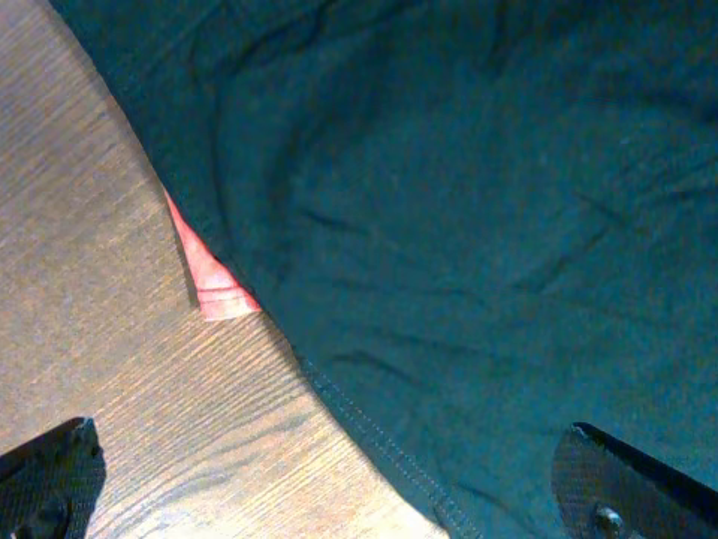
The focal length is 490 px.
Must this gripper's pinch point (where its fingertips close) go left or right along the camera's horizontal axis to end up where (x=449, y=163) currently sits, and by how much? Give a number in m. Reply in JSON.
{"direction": "right", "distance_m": 0.049}

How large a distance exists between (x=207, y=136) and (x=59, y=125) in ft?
0.26

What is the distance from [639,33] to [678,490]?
0.763 ft

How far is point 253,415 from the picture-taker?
0.860ft

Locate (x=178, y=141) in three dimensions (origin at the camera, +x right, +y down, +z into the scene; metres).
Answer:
(-0.086, -0.061, 0.224)

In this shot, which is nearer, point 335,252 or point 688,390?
point 335,252

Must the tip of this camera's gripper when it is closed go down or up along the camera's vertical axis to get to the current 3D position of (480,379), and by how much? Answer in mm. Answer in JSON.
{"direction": "down", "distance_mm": 23}

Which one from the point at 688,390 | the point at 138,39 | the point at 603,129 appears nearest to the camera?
the point at 138,39

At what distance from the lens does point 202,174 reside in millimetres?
226

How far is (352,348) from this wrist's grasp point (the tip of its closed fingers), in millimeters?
153

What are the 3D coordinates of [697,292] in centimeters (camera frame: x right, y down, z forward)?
(17.3, 1.2, 25.8)

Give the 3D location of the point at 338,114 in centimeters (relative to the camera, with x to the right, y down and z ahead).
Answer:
(-1.0, -7.2, 22.5)

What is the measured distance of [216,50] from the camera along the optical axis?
220 millimetres

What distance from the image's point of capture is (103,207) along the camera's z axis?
0.24 m

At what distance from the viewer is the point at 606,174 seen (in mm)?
243

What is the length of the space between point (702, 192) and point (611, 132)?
0.187ft

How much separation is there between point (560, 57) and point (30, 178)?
26.4 cm

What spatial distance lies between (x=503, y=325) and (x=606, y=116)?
11.2cm

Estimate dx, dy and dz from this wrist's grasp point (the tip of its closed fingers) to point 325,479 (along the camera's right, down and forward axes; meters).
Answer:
(-0.013, 0.084, 0.177)

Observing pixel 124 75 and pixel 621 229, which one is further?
pixel 621 229

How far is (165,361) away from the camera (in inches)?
9.94

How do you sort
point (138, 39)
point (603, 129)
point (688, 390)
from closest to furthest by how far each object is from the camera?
point (138, 39) → point (603, 129) → point (688, 390)

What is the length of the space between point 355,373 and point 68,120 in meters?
0.19

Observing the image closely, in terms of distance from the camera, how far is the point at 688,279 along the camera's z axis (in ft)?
0.84

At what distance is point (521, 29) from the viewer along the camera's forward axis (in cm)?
22.7

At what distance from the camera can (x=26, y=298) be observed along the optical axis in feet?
0.79
